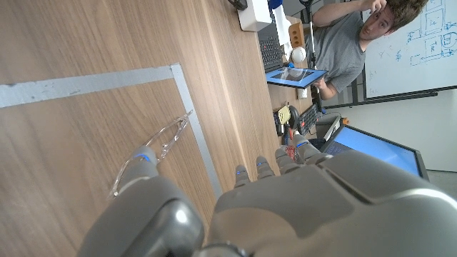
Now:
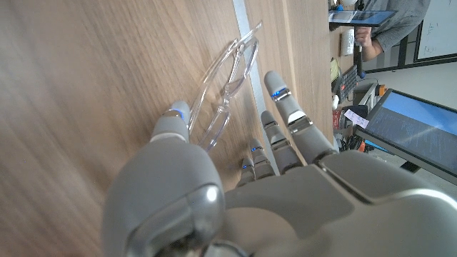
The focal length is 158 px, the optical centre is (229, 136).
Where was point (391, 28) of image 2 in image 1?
[340, 74]
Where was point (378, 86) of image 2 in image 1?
[341, 118]
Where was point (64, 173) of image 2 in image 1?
[46, 217]
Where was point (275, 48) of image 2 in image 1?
[217, 112]
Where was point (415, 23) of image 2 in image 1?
[358, 72]
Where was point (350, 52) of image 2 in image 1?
[304, 96]
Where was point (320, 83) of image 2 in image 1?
[264, 131]
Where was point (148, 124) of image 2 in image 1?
[109, 179]
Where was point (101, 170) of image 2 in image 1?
[71, 213]
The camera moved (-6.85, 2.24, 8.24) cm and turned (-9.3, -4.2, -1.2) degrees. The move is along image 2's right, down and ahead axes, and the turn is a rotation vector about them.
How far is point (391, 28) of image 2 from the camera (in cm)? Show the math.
Same point in image 1: (340, 74)
Lens distortion: small, but non-square pixels can throw off triangulation
Depth ≈ 106.8 cm
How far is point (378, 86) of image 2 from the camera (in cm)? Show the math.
Same point in image 1: (341, 118)
Lens distortion: small
Corrected for the turn = (341, 118) rotated by (9.3, 4.2, 1.2) degrees = (364, 92)
Shift in x = 364 - 378 = -14 px
Pixels from centre = 364 - 229 = 135 px
Depth = (focal length * move right - pixels from centre * move ahead) / shift = (158 * (-6.85) - 135 * 8.24) / (-14) = (-1082.3 - 1112.4) / (-14) = -2194.7 / (-14) = 156.8 cm
